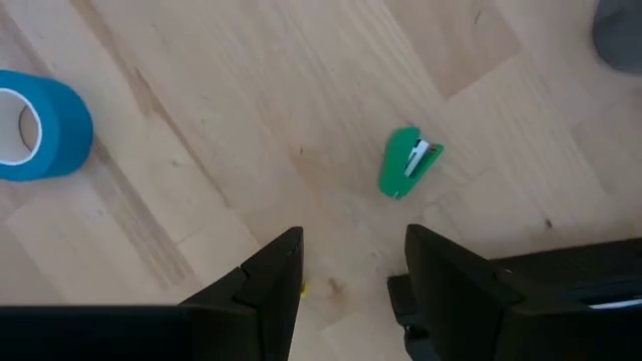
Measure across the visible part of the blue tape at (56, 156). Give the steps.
True size ≈ 5.7 cm
Opposite edges: (46, 78), (46, 176)
Size in pixels = 176 - 78 = 98 px
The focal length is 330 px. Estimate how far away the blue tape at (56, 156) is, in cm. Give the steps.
Depth = focal length * true size / size in pixels = 330 * 5.7 / 98 = 19.2 cm
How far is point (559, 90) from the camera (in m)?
0.177
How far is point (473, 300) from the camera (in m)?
0.066
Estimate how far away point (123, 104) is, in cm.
19.9
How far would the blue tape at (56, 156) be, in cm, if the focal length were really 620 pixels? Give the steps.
Depth = focal length * true size / size in pixels = 620 * 5.7 / 98 = 36.1 cm
